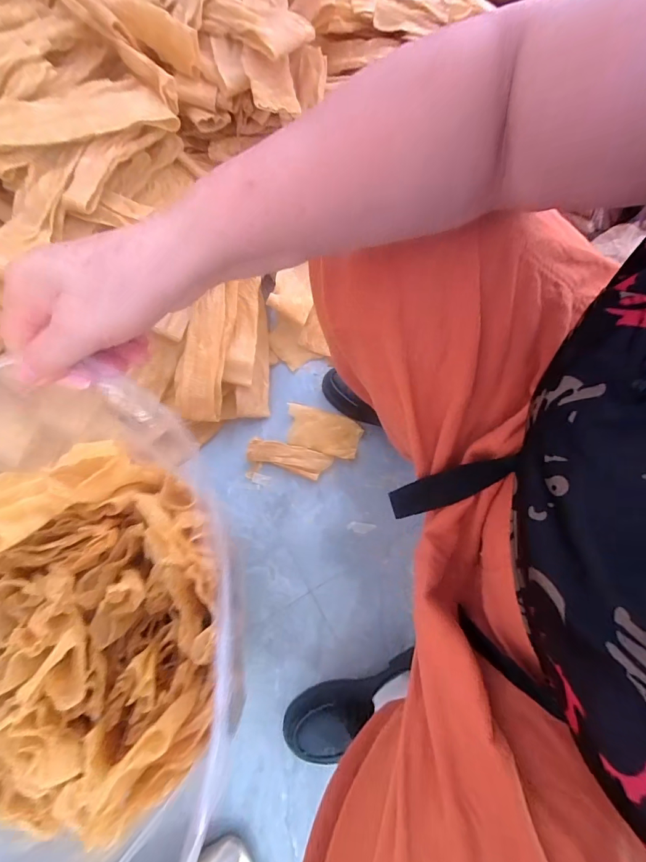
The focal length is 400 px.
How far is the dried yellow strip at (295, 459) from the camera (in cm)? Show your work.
Endpoints: (246, 450), (329, 468)
Physical span ≈ 14.7 cm
Apparent span = sqrt((329 - 246)^2 + (468 - 450)^2) = 85 px
Depth = focal length * physical span / apparent span = 400 * 14.7 / 85 = 69.2 cm
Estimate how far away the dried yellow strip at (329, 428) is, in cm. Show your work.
Endpoints: (288, 412), (362, 435)
Physical span ≈ 13.9 cm
Apparent span = sqrt((362 - 288)^2 + (435 - 412)^2) = 77 px
Depth = focal length * physical span / apparent span = 400 * 13.9 / 77 = 72.2 cm
